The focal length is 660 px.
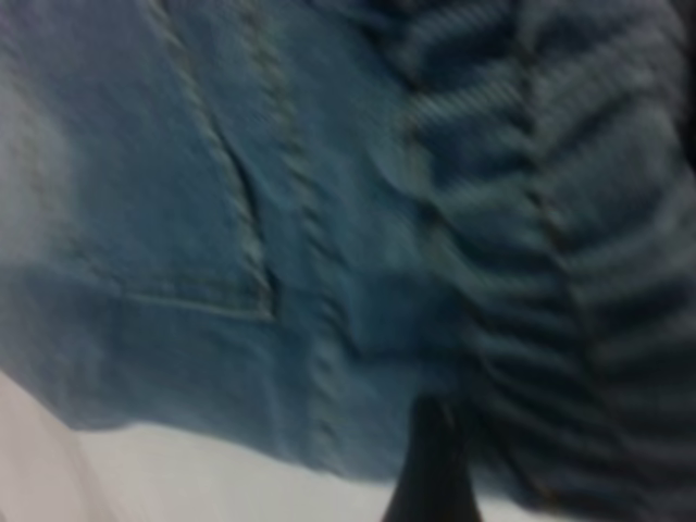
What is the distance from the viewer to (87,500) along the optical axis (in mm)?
532

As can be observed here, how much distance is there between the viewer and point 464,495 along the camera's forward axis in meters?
0.09
